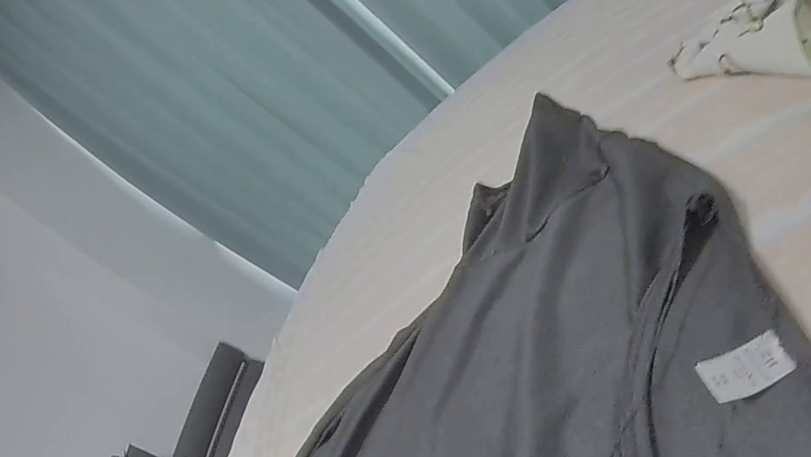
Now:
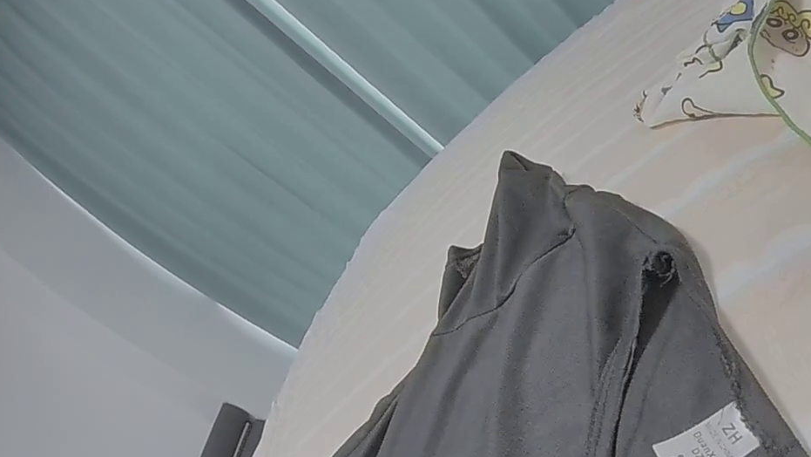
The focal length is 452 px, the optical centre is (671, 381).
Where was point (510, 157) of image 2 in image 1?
[541, 99]
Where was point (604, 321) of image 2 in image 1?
[643, 255]
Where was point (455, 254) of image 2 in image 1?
[480, 191]
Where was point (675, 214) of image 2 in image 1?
[711, 162]
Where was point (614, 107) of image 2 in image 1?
[645, 57]
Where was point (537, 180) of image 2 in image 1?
[570, 123]
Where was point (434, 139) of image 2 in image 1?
[443, 80]
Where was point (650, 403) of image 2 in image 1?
[688, 330]
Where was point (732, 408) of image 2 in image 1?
[769, 335]
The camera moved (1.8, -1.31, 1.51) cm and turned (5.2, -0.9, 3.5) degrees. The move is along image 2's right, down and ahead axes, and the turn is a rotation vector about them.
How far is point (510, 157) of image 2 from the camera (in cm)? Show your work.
Same point in image 1: (541, 99)
Lens distortion: too large to triangulate
Depth by eye ≈ 32.4 cm
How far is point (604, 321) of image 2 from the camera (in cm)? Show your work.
Same point in image 1: (643, 255)
Lens distortion: small
Without the rotation = (643, 255) rotated by (-5.2, 0.9, -3.5) degrees = (644, 300)
Disparity in x = 644 - 604 = 40 px
Pixels from centre = 644 - 671 = -27 px
Depth = (focal length · move right - pixels from centre · move ahead) / disparity = (452 · 1.8 - (-27) · 1.51) / 40 = (813.6 - (-40.77)) / 40 = 854.37 / 40 = 21.4 cm
